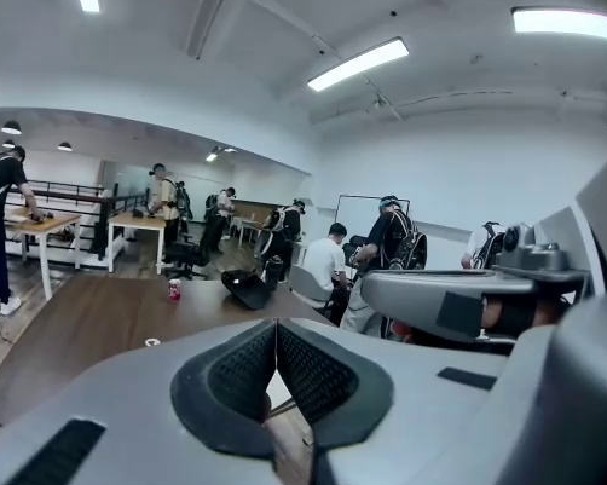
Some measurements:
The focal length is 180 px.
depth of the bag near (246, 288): 93 cm
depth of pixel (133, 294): 59 cm
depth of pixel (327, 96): 258 cm
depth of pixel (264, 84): 248 cm
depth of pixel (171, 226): 237 cm
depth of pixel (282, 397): 43 cm
